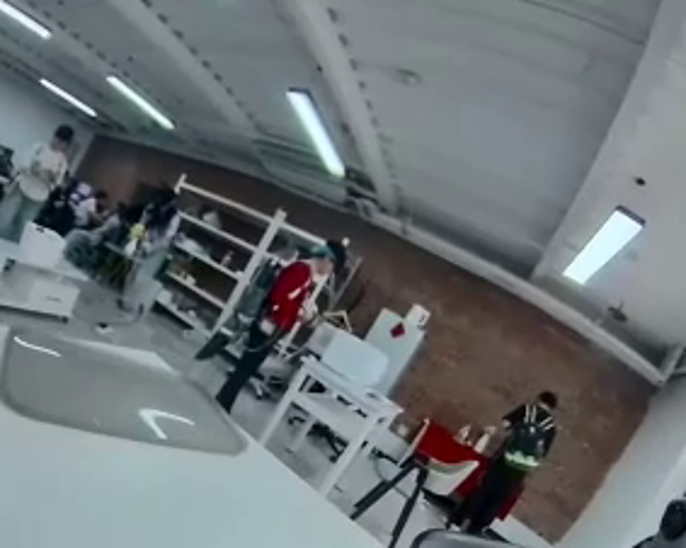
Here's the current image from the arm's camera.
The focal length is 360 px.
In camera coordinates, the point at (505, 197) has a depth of 11.3 ft.
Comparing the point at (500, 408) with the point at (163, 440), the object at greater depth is the point at (500, 408).
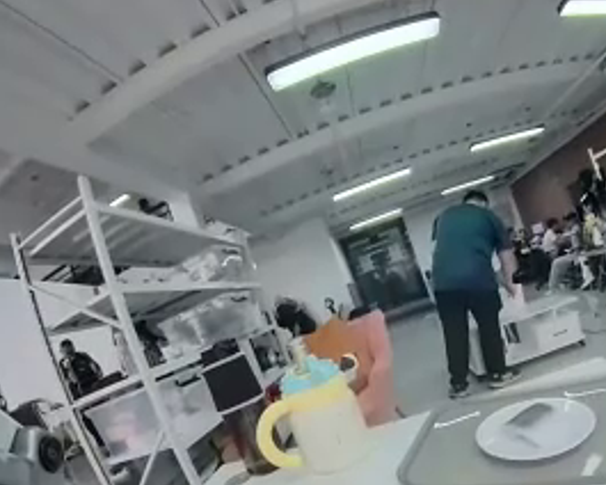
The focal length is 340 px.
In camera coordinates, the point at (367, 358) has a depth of 6.5 ft.
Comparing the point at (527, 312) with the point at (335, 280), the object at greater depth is the point at (335, 280).
